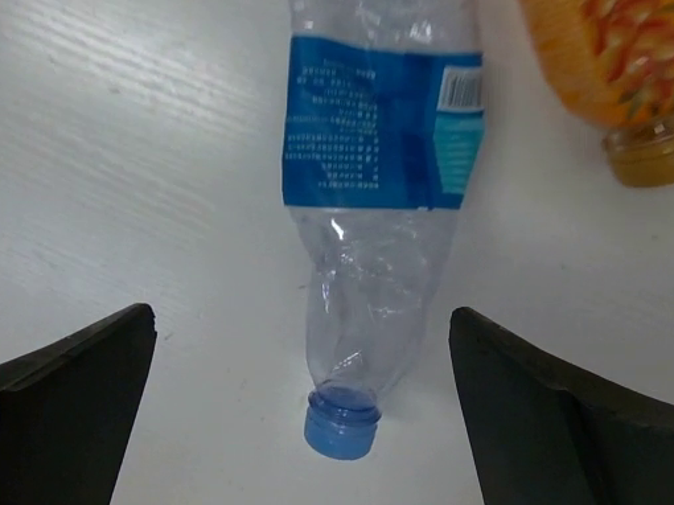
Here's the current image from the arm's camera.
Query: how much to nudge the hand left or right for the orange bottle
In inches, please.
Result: right: 4.2
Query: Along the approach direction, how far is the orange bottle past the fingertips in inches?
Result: 3.4
